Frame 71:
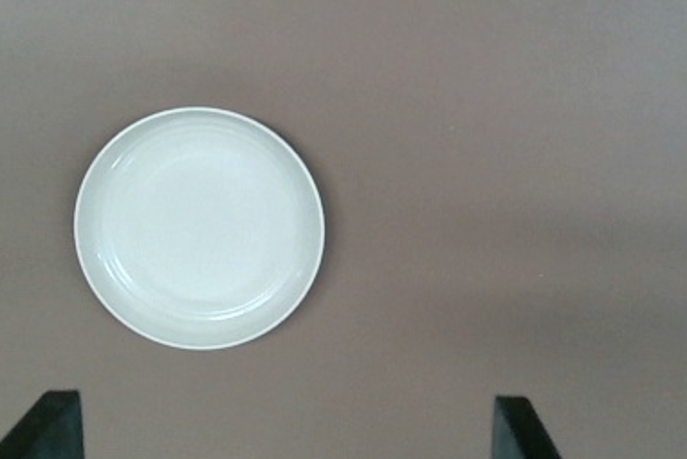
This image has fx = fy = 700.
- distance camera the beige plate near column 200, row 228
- roughly 574 millimeters
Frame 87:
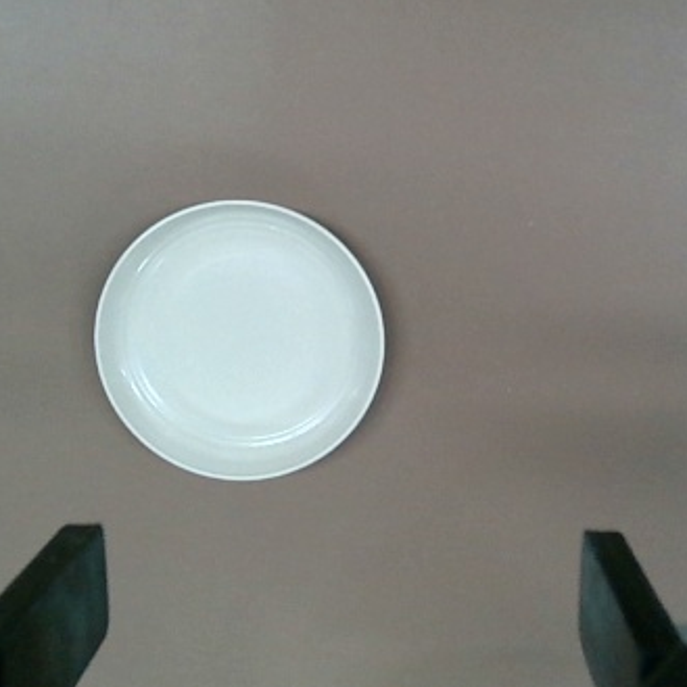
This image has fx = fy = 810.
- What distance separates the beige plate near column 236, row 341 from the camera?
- roughly 574 millimeters
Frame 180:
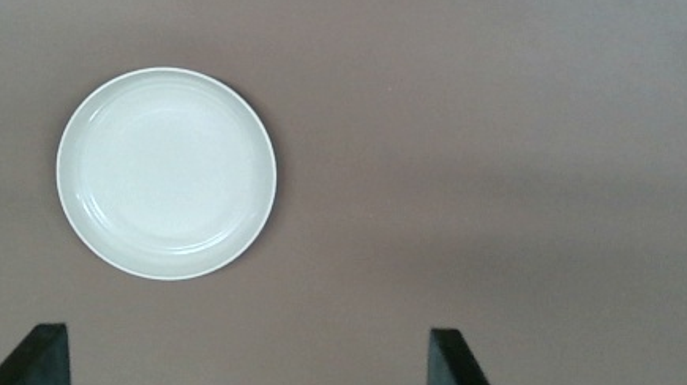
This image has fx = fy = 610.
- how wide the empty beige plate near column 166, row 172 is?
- roughly 201 millimeters
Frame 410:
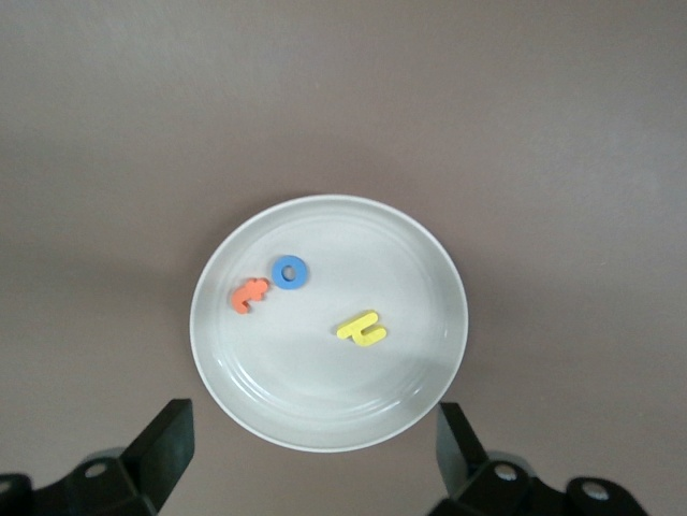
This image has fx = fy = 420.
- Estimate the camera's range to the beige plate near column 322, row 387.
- roughly 330 millimeters
